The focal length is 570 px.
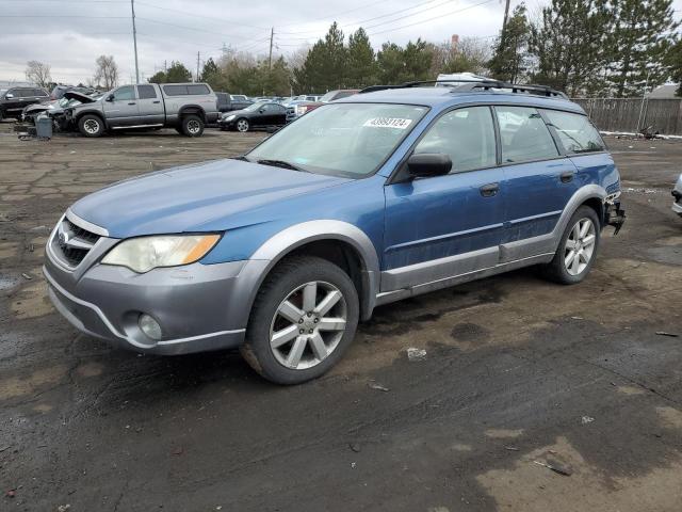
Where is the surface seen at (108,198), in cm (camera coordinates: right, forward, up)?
(-140, 340, 34)

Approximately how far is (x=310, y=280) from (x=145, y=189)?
1220mm

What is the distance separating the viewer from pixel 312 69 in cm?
5916

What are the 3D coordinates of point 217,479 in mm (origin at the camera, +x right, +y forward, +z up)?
(-551, 2535, -1000)

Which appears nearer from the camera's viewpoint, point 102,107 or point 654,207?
point 654,207

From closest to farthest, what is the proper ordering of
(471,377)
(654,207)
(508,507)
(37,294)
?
(508,507) < (471,377) < (37,294) < (654,207)

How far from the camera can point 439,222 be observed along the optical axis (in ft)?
12.5

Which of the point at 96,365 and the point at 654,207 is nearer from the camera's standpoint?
the point at 96,365

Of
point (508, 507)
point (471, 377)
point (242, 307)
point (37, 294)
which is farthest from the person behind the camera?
point (37, 294)

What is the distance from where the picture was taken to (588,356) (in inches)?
149

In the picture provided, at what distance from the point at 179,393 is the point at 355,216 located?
144 cm

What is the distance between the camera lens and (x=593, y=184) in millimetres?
5051

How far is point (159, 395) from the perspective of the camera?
126 inches

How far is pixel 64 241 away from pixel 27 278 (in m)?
2.28

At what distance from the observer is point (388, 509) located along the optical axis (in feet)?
7.80

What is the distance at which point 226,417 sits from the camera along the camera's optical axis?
3.01 m

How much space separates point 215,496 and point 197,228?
1264 millimetres

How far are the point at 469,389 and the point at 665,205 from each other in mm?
7997

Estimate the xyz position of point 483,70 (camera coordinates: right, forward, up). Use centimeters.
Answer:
(1257, 5000, 1633)

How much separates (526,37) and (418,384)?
1547 inches

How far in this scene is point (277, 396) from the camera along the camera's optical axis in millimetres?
3221

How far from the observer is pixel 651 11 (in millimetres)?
34344

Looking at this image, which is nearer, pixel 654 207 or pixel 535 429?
pixel 535 429
